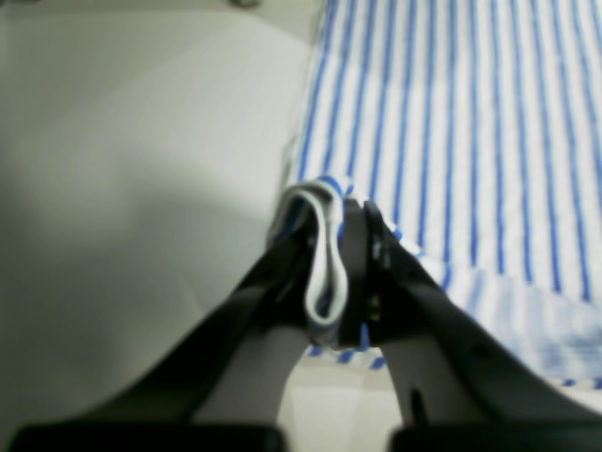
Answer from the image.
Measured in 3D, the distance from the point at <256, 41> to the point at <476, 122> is 18.6cm.
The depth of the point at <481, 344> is 5.9cm.
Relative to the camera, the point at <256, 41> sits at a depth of 28.4cm.
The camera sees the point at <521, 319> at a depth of 18.4cm.
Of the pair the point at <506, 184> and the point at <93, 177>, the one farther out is the point at <93, 177>.
